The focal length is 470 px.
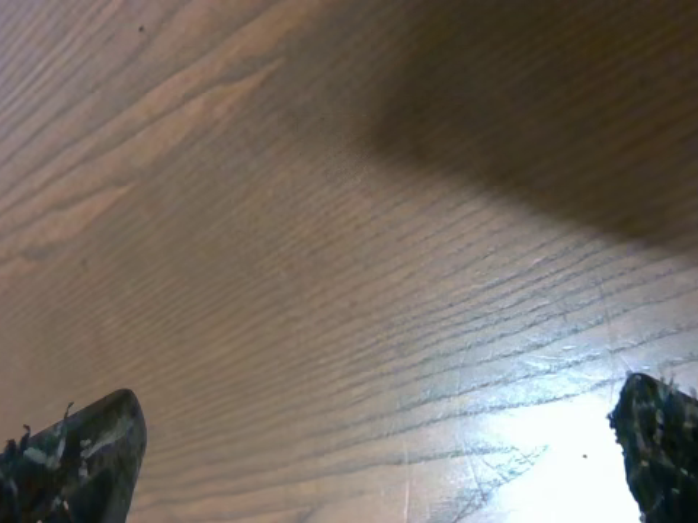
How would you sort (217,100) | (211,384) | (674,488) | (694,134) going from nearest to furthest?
1. (674,488)
2. (694,134)
3. (217,100)
4. (211,384)

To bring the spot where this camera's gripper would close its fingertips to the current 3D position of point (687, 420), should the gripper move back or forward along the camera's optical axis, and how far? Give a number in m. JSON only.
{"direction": "back", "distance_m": 0.019}

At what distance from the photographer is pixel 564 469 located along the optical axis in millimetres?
166

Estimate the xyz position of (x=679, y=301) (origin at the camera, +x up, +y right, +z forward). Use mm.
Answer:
(-13, 105, 144)

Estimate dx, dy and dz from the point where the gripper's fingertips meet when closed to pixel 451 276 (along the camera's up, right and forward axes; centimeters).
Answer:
(2.9, 3.5, 8.0)

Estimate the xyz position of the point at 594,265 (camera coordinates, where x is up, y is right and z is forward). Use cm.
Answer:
(-0.1, 8.2, 15.3)

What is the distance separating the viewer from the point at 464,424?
0.180 meters

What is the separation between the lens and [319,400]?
0.681ft

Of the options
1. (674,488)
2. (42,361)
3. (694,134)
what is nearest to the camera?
(674,488)

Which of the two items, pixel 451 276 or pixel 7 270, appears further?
pixel 7 270

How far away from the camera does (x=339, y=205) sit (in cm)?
19.1

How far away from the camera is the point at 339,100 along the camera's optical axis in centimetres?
18.5

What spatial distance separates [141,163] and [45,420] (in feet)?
0.591

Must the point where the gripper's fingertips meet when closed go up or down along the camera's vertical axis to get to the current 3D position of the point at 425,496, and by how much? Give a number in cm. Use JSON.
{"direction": "down", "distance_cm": 6.2}

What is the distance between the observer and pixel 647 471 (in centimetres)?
8.4

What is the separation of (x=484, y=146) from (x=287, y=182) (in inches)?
3.25

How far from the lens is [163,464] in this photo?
0.256 metres

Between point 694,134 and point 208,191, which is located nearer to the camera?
point 694,134

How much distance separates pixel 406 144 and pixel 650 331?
0.105 m

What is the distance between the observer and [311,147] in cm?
19.3

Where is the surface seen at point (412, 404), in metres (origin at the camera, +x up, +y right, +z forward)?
(-0.057, 0.026, 0.188)

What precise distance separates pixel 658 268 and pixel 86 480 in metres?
0.160

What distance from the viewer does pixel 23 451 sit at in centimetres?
7.1

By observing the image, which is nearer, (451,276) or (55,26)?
(451,276)

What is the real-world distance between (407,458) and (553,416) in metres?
0.061

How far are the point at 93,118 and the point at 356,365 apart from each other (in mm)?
184

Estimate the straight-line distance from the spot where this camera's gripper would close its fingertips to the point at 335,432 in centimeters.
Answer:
11.8
